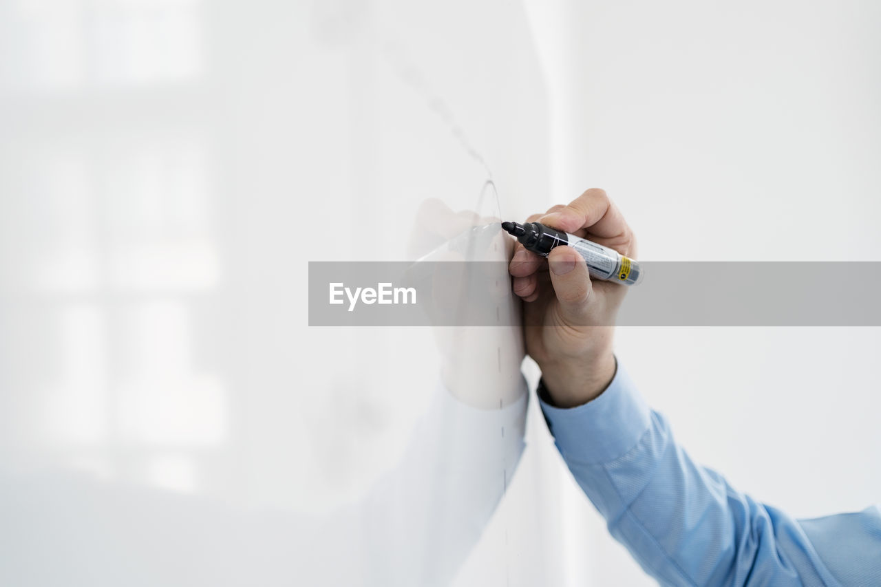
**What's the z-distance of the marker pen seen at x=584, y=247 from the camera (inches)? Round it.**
Roughly 19 in.

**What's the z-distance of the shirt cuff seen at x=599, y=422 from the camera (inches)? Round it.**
Roughly 23 in.

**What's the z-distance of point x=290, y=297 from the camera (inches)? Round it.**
Roughly 9 in.

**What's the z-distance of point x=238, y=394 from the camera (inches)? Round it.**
Roughly 8 in.

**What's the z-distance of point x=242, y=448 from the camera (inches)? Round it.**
Roughly 8 in.

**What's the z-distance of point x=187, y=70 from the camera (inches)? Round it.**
Roughly 8 in.

